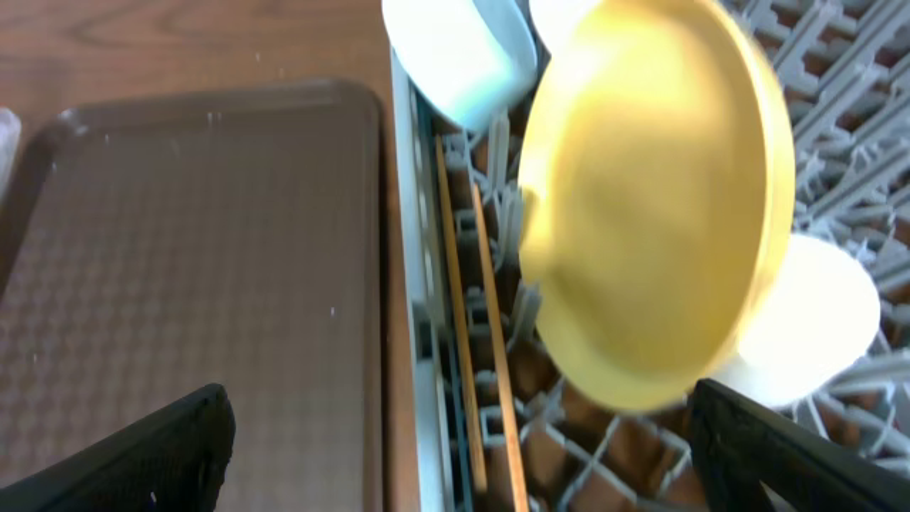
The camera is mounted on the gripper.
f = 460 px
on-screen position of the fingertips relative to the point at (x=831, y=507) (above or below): above
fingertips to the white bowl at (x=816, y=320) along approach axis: 8.0 centimetres
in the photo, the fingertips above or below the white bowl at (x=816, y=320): below
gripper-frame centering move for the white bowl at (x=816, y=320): 14.2 centimetres to the right, 2.6 centimetres down
